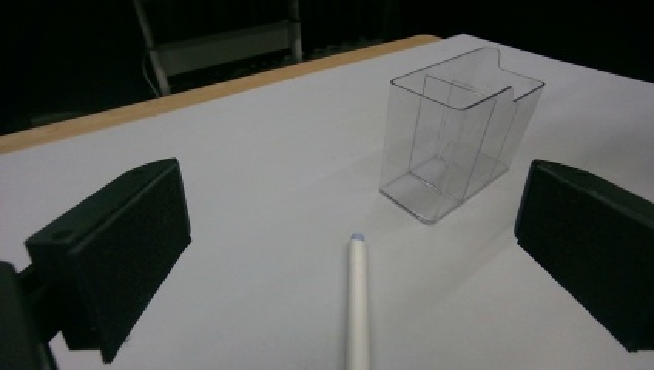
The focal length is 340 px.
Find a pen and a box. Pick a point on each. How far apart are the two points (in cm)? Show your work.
Pen: pixel (355, 301), depth: about 21.0 cm
Box: pixel (458, 139), depth: about 22.1 cm
Difference in the image plane: about 12.4 cm
Depth difference = 22.1 - 21.0 = 1.1 cm
Straight-line distance = sqrt(difference in the image plane^2 + depth difference^2) = sqrt(12.4^2 + 1.1^2) = 12.4 cm
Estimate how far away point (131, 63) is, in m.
1.83
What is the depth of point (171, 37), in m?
1.90
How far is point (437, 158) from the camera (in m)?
0.24
